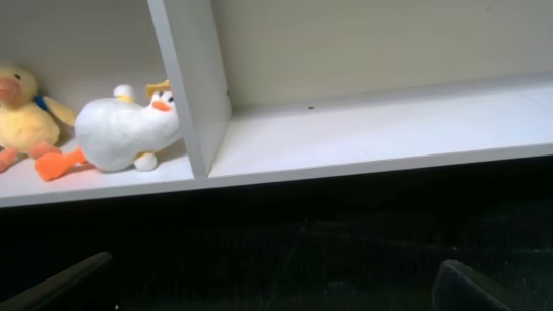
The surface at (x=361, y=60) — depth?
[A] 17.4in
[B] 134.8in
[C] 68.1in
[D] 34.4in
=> [A]
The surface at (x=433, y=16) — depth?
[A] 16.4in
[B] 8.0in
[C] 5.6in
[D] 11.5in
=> [A]
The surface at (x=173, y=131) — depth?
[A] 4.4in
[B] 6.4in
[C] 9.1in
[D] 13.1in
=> [D]
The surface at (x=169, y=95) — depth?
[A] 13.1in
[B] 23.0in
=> [A]
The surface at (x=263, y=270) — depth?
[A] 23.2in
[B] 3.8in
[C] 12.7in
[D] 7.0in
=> [C]
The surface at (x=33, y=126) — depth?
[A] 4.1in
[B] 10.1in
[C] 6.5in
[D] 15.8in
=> [D]
